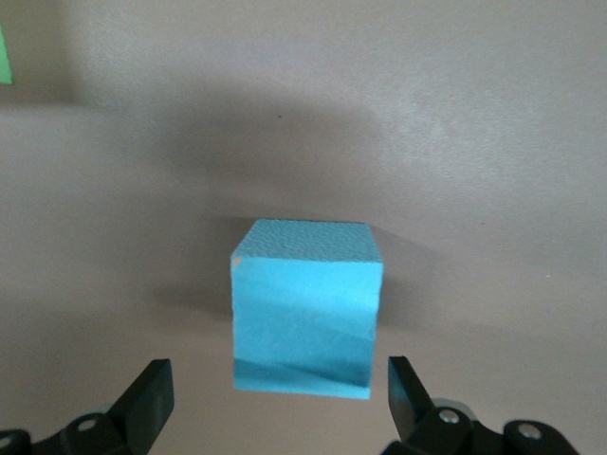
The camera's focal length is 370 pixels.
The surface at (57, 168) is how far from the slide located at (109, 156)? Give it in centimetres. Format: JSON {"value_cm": null}
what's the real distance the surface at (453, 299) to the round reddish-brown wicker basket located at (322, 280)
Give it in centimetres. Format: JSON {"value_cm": null}
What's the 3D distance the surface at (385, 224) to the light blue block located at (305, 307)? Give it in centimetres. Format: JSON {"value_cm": 7.1}
